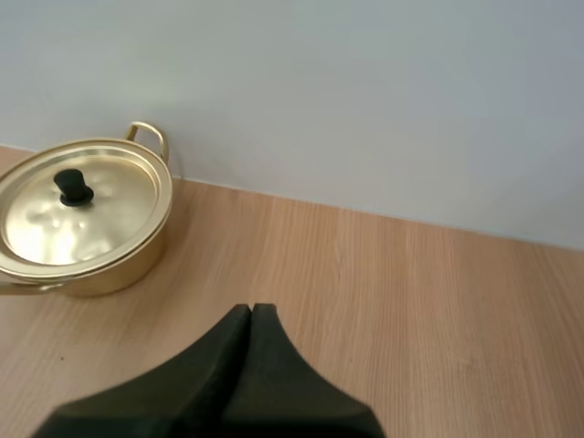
How far back from the lens is the pot at pixel (80, 214)? No need to be exact. Around 0.32 meters.
Could you work out the distance between pixel (223, 95) and the pot at pixel (80, 214)? No need to be exact. Around 0.17 meters.
Give the 3D distance separating pixel (193, 283) and pixel (374, 349). No need to be exact. Around 0.19 meters.
